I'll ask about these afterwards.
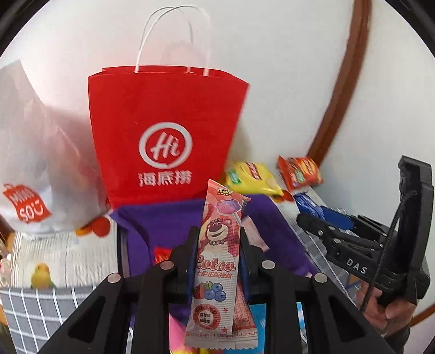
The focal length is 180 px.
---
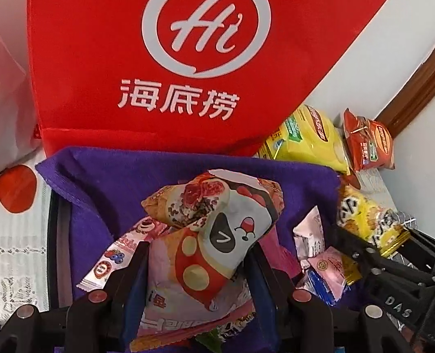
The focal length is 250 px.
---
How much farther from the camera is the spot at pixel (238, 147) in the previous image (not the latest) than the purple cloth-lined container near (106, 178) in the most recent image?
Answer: 29.8 cm
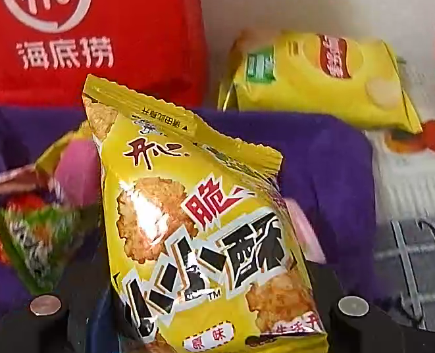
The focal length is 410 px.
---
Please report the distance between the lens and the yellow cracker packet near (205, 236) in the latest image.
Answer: 8.1 cm
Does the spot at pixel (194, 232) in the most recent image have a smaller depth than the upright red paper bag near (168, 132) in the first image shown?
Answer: yes
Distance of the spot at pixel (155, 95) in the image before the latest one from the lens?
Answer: 17.7 cm
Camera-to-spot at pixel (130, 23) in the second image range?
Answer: 12.2 cm
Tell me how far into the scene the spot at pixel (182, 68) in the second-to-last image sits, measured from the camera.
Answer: 16.2 cm
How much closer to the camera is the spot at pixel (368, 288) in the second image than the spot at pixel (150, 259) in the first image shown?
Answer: 12.9 cm
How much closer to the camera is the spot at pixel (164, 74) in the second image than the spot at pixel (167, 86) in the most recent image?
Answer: 17.5 cm
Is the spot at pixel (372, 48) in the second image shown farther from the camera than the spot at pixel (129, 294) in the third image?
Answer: yes
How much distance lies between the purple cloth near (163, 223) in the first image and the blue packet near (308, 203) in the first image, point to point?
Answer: 25.9 cm
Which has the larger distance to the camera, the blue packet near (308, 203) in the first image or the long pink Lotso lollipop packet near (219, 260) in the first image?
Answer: the blue packet
